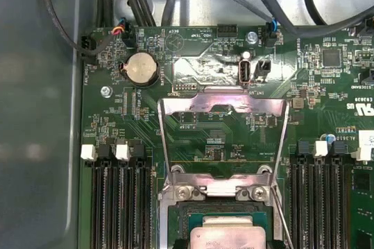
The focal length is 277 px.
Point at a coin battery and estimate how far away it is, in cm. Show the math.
Location: (142, 68)
Edges: (128, 56), (154, 82)
Span in pixels = √((154 − 128)² + (82 − 56)²) = 37 px
Real span ≈ 2.3 cm
Distance = focal length × real span ÷ span in pixels = 277 × 2.3 ÷ 37 = 17.2 cm
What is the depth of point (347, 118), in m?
0.175
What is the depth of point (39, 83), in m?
0.141
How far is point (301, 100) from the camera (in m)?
0.174
